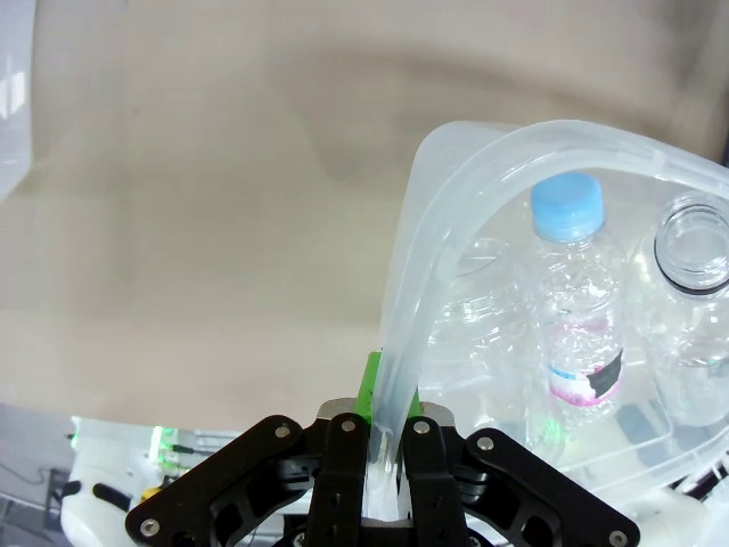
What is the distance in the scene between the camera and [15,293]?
296 mm

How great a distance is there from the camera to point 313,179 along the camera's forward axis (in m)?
0.290

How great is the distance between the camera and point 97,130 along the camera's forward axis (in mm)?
243

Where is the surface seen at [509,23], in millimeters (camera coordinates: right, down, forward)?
(104, -183, 244)

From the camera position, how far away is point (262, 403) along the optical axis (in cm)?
40.4

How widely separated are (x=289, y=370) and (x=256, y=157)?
204 millimetres

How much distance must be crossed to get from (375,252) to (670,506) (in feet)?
2.101

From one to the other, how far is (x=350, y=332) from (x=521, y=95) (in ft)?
0.806

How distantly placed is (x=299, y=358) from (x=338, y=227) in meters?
0.136

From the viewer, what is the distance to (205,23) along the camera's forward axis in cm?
22.0

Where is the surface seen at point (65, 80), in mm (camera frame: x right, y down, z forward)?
(-216, -144, 217)

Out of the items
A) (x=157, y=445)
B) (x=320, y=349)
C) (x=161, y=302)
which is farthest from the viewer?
(x=157, y=445)

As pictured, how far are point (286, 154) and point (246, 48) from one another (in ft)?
0.263

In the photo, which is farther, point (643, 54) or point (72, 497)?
point (72, 497)

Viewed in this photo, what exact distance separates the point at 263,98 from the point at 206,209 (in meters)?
0.092

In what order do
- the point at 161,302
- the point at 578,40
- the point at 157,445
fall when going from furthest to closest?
the point at 157,445 → the point at 161,302 → the point at 578,40

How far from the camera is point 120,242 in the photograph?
291 mm

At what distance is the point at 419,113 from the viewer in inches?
10.80

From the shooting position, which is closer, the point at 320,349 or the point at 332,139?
the point at 332,139

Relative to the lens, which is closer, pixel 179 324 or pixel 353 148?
pixel 353 148

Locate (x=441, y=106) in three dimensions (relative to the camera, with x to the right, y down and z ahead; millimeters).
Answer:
(55, -123, 273)

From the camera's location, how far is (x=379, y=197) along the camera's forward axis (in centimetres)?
30.4

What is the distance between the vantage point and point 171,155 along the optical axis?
0.264 meters
